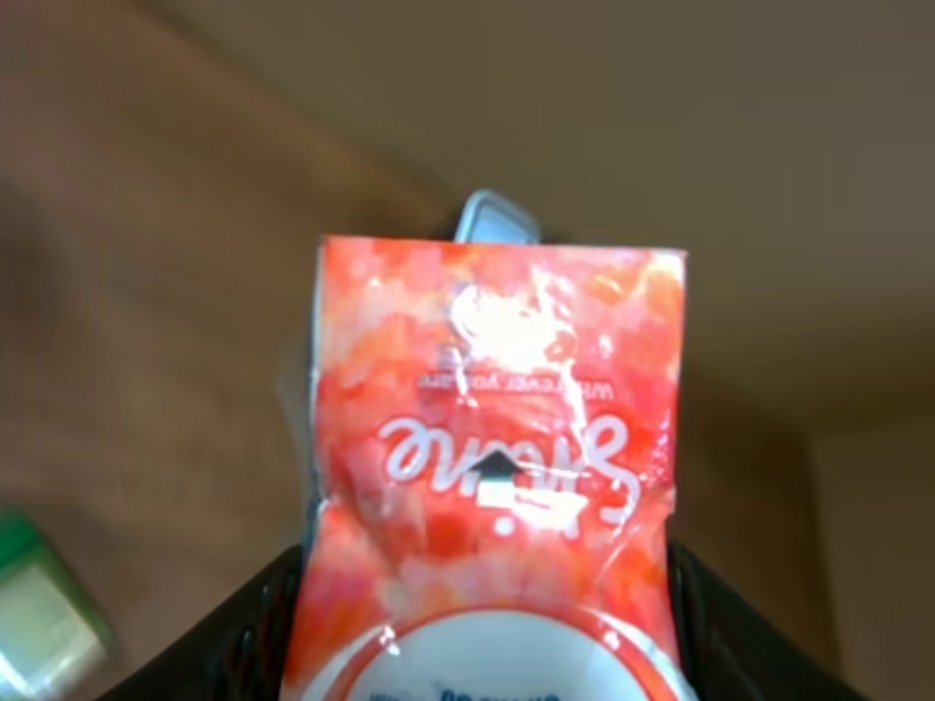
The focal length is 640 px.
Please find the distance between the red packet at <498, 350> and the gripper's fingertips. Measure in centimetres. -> 3.6
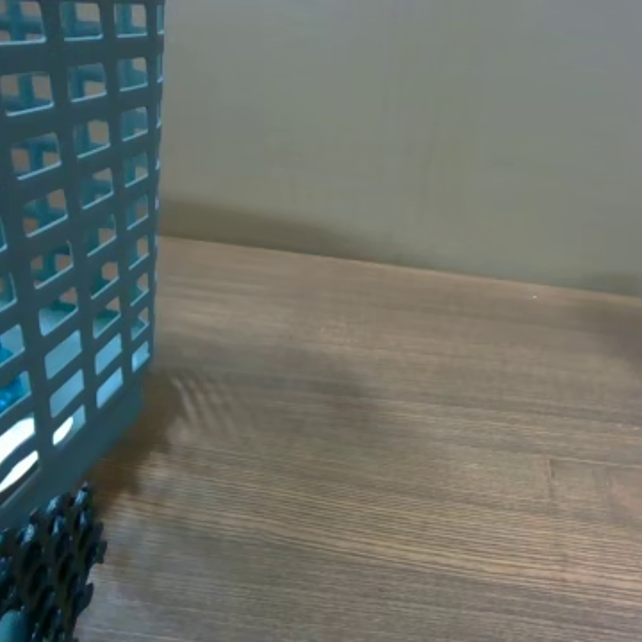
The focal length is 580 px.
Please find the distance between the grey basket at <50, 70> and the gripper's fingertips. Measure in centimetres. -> 20.6
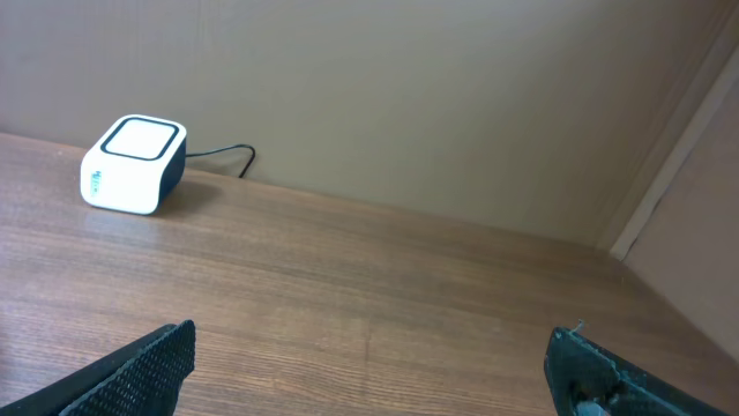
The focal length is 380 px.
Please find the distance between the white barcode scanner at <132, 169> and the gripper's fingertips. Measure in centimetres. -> 44.9
